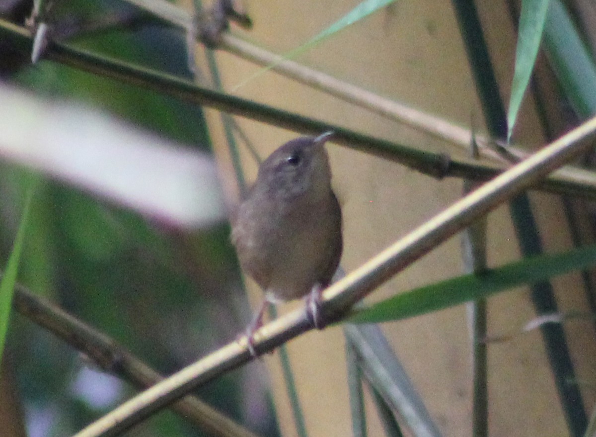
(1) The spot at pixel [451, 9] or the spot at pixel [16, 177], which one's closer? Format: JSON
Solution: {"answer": "spot at pixel [451, 9]"}
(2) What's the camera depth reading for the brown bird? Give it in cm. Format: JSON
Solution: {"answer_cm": 40.3}
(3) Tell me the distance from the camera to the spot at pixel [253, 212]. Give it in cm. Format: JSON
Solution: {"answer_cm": 41.5}
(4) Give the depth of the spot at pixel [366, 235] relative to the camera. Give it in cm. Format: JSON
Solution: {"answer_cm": 40.9}
